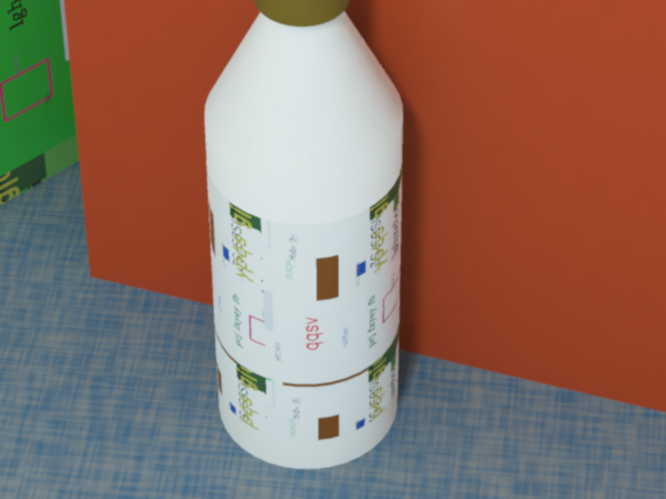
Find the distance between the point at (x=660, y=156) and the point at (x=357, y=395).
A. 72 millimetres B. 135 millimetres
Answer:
B
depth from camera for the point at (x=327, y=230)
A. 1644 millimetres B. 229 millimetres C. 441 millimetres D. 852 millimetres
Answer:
D
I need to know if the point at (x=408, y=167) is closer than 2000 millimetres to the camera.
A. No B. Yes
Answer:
B
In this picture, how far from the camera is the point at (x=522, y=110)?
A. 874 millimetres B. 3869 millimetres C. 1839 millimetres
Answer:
A
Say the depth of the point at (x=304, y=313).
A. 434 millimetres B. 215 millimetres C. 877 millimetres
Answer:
C
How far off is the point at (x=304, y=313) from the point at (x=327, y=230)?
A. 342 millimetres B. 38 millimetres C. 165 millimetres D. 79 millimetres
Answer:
B
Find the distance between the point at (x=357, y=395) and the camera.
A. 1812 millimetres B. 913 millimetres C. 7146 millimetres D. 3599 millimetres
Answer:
B
